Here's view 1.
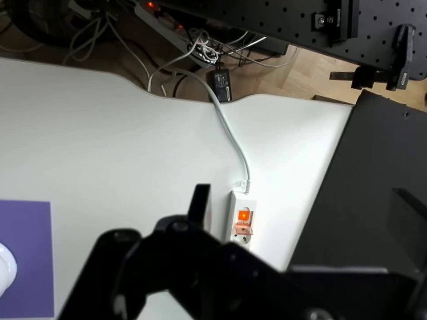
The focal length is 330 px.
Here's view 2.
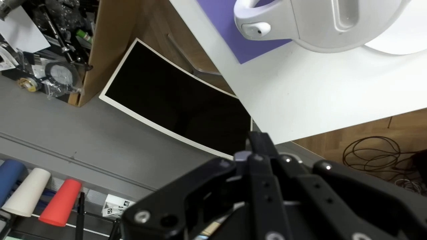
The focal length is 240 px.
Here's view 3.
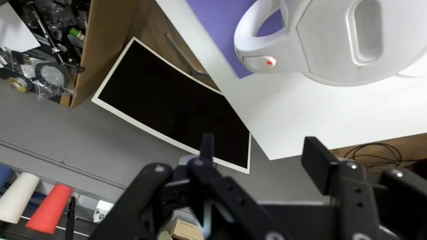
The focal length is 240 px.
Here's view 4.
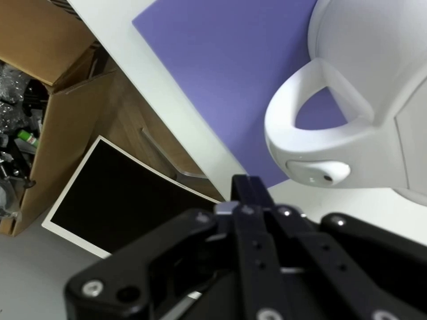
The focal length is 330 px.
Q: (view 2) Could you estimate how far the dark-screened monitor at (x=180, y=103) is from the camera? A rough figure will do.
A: About 116cm
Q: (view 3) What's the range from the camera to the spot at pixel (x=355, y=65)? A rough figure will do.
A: About 21cm
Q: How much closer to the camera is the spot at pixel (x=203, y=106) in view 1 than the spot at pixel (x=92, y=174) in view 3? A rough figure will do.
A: 32cm
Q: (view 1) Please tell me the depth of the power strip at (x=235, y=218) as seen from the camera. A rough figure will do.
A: About 64cm
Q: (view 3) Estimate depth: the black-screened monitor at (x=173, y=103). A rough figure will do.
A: About 111cm
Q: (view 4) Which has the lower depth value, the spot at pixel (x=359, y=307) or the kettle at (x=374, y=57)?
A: The spot at pixel (x=359, y=307)
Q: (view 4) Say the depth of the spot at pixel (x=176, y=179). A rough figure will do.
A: About 135cm
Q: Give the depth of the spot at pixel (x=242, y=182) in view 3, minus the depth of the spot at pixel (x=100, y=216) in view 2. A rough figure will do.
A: 26cm
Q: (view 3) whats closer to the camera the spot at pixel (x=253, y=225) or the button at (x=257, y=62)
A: The spot at pixel (x=253, y=225)
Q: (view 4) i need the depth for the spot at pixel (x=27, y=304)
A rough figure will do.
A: About 82cm
